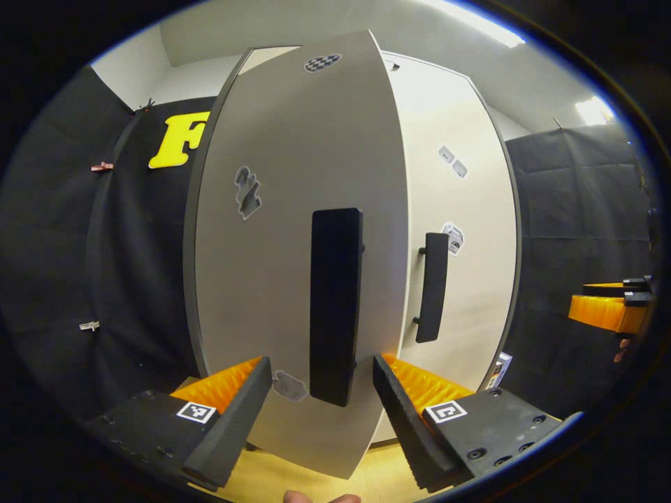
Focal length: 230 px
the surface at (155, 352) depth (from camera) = 0.623 meters
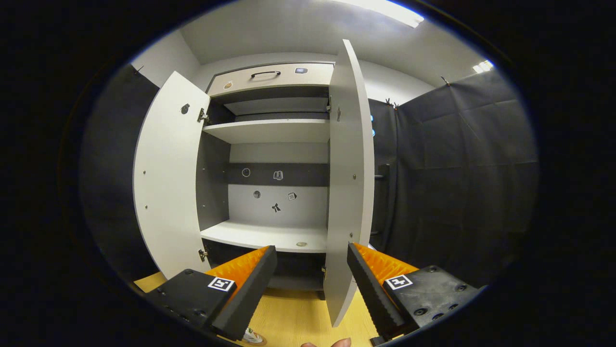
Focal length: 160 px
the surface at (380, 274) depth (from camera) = 0.078 meters
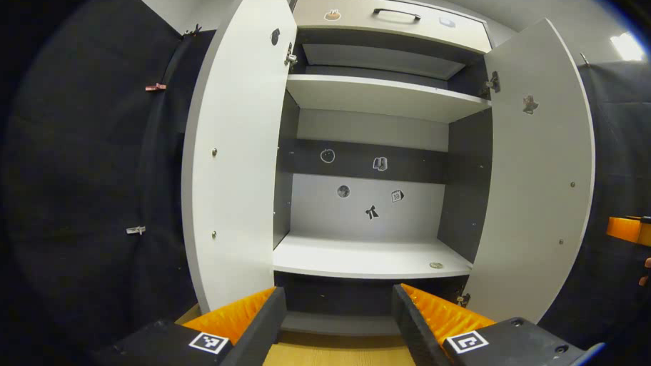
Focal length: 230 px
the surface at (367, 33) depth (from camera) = 0.428 meters
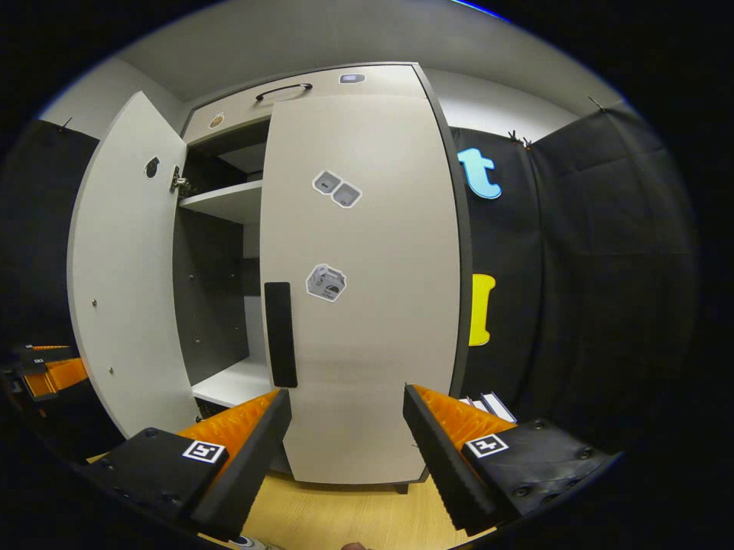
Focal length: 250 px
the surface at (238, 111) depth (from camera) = 0.330 meters
